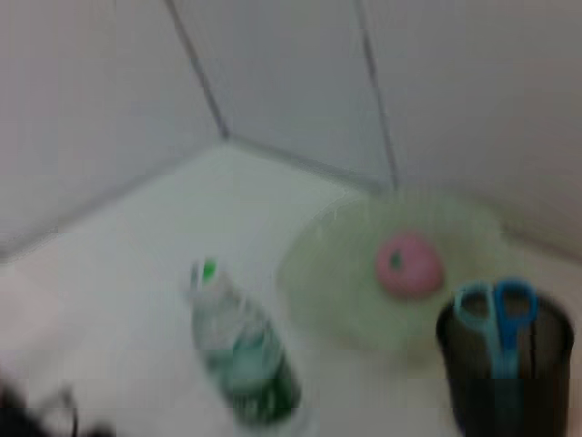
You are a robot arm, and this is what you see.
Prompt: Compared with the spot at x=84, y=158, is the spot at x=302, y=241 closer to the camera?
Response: Yes.

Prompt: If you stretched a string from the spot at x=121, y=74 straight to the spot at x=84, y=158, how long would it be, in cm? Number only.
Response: 14.9

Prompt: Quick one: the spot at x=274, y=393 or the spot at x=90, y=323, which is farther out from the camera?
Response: spot at x=90, y=323

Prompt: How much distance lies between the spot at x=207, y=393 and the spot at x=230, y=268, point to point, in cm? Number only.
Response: 19.5

